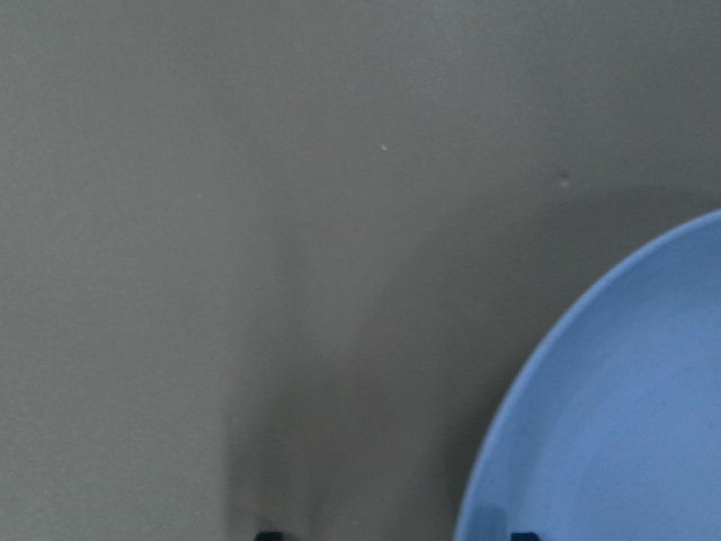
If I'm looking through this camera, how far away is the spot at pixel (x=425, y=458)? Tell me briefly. I'd estimate 15.0 cm.
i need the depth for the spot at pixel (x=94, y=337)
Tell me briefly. 13.7 cm or so.
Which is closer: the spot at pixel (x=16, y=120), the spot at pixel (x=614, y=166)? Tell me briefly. Pretty sure it's the spot at pixel (x=16, y=120).
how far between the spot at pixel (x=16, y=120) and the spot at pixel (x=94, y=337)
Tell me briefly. ~6.1 cm
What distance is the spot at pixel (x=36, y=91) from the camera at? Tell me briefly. Approximately 13.9 cm.
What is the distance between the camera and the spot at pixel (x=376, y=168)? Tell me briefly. Depth: 15.4 cm.
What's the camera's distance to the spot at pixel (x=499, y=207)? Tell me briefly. The depth is 16.0 cm.
